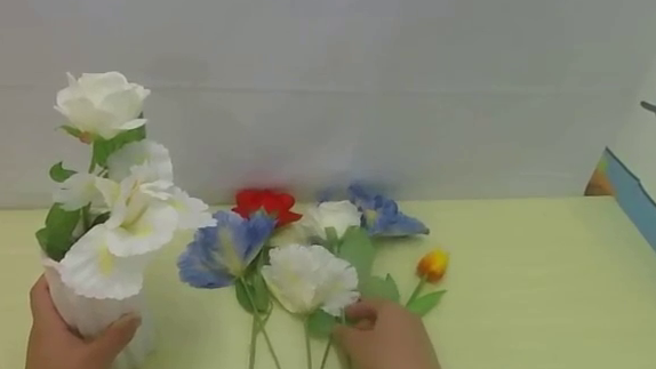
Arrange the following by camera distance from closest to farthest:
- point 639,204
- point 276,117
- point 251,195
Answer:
point 276,117 → point 251,195 → point 639,204

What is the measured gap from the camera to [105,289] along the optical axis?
0.395 meters

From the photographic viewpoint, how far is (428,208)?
0.760 metres

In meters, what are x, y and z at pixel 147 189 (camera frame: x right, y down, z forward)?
(-0.134, 0.004, 0.394)

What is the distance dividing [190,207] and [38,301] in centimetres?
17.3

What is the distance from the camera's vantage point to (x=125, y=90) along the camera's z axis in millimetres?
394

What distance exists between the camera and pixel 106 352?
46.4 cm

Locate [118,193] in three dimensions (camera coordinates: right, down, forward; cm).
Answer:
(-15.8, 0.8, 39.7)

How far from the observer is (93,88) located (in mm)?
381

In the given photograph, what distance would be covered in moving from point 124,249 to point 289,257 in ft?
0.852

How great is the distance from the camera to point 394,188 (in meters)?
0.741

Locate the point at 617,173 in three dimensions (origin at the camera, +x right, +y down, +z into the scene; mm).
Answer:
(382, -20, 787)

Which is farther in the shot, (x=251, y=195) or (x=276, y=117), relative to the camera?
(x=251, y=195)

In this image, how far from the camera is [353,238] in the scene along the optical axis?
66.9cm

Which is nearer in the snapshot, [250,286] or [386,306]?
[386,306]

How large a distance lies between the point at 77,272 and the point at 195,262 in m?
0.275

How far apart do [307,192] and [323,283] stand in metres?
0.147

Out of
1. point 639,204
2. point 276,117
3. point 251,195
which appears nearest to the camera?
point 276,117

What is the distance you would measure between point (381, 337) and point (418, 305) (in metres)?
0.130

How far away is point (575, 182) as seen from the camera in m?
0.798

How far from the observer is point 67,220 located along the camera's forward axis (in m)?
0.432

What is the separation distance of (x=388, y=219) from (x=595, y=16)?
0.336 meters
